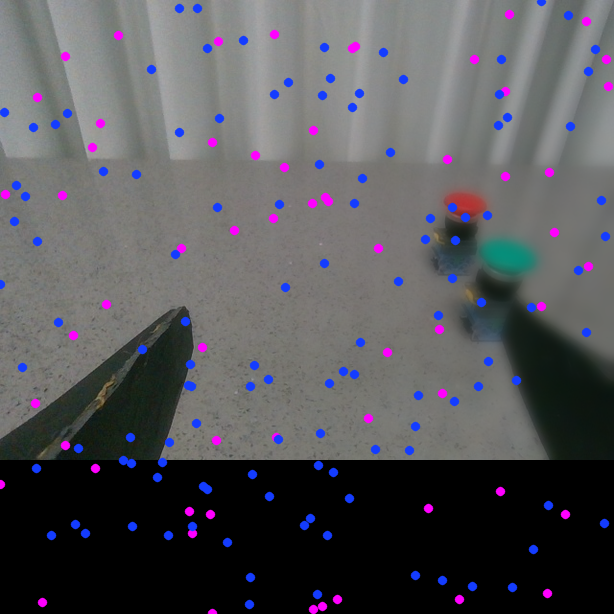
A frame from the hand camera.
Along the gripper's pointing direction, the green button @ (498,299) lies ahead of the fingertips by 14.6 centimeters.
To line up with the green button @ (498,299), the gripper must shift right.
